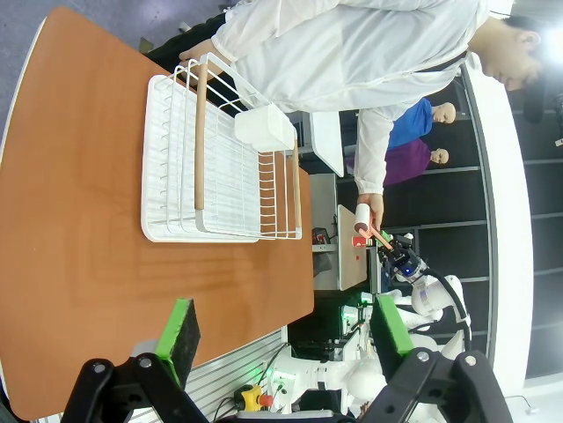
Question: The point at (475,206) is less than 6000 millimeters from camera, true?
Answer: yes

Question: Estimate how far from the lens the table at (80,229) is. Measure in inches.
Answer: approximately 15.0 inches

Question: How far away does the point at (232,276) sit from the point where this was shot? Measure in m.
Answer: approximately 0.746 meters

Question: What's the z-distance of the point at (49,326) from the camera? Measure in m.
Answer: approximately 0.312 meters

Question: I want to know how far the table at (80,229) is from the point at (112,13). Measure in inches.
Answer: approximately 62.1 inches

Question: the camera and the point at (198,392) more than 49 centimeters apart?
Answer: yes

